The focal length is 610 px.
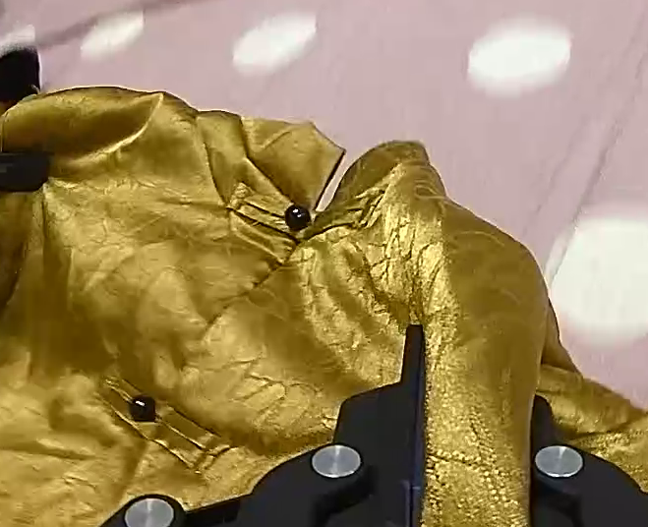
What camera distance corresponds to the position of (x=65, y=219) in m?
0.268

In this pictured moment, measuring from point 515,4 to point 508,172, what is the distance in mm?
184

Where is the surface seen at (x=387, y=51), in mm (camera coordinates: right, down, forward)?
(44, -154, 419)

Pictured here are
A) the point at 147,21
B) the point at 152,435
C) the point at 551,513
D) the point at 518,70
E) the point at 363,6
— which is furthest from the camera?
the point at 147,21

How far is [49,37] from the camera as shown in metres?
0.660

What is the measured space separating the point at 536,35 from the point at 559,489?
0.379 meters

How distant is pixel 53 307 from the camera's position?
0.273 meters

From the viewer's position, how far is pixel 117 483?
226mm

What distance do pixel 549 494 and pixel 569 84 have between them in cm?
32.6

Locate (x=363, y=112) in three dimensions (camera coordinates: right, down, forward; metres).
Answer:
(0.025, -0.098, 0.386)

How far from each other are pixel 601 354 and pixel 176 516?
0.213m

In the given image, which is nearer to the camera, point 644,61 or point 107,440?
point 107,440

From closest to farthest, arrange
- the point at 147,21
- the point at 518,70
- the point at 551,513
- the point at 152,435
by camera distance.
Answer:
the point at 551,513 → the point at 152,435 → the point at 518,70 → the point at 147,21

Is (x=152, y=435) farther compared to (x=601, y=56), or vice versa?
(x=601, y=56)

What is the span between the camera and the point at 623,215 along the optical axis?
0.273 metres

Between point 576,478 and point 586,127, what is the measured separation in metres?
0.285

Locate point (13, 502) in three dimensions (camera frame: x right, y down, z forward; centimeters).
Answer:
(-13.9, 10.7, 22.5)

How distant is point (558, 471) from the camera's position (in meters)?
0.081

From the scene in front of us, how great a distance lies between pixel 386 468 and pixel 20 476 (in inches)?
8.63

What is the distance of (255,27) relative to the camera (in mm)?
497

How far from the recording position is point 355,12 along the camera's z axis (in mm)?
465

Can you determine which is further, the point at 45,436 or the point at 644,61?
the point at 644,61

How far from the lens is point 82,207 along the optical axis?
0.270 m
